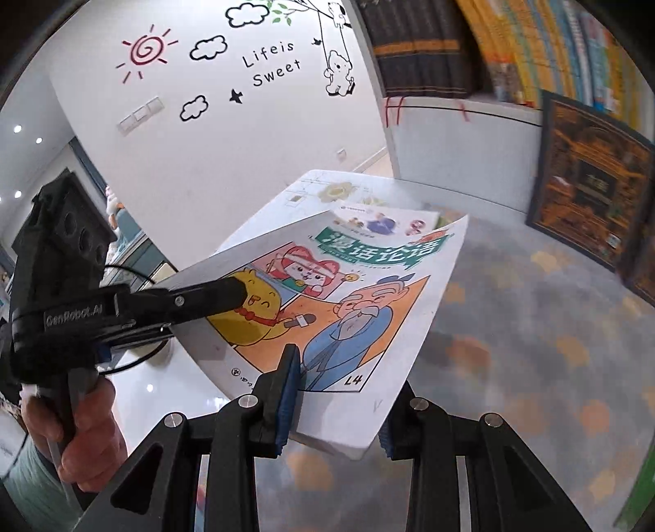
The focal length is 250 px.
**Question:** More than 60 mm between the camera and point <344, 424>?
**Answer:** Yes.

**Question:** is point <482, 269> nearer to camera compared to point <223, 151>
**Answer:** Yes.

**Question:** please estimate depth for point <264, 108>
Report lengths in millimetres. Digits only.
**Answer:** 1185

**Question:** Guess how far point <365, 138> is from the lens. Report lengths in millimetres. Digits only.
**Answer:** 1766

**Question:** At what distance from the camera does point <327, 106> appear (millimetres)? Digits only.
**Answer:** 1430

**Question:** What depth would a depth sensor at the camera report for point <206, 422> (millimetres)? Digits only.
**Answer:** 69

